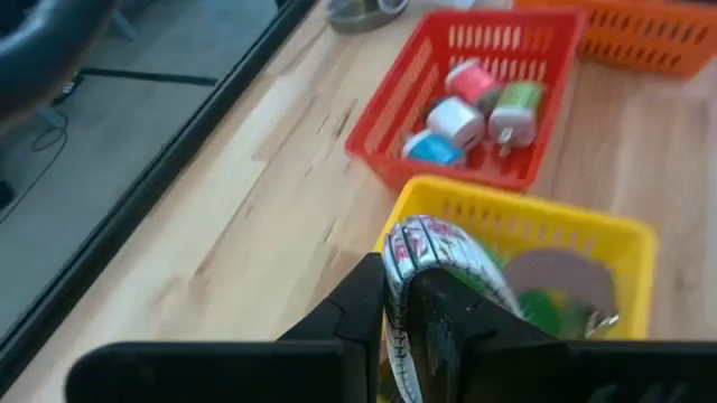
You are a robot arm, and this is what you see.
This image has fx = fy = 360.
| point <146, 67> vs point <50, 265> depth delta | 0.83 m |
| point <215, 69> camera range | 2.15 m |
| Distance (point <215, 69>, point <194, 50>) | 0.38 m |
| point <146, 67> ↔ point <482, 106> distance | 2.80 m |
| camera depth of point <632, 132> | 0.24 m |
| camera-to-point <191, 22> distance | 2.64 m |
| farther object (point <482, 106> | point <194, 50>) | point <194, 50> |
